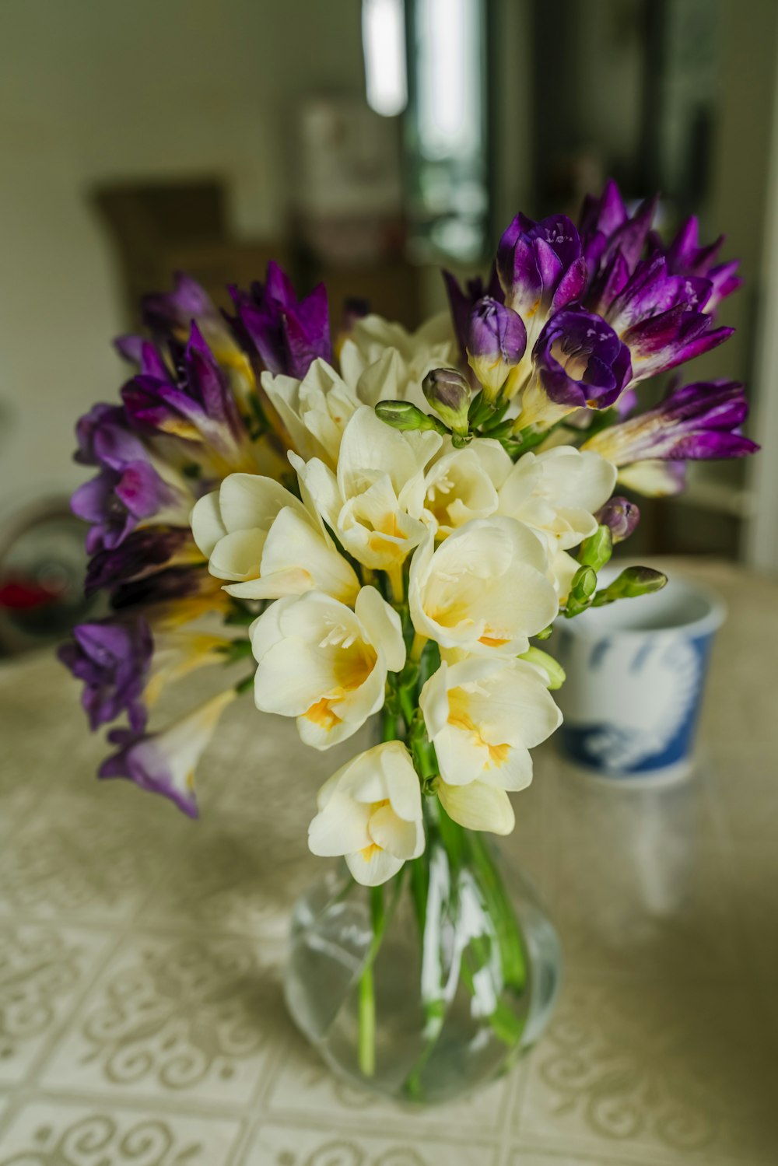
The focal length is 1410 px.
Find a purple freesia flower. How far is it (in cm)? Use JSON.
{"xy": [682, 427], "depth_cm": 45.1}
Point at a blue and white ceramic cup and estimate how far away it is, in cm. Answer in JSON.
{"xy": [636, 684], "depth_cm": 66.5}
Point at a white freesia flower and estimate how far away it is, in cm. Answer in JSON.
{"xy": [373, 490], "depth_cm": 40.6}
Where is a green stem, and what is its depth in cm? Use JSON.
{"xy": [369, 989], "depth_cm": 48.9}
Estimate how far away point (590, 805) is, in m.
0.67
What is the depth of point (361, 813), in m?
0.42
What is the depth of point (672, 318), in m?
0.41
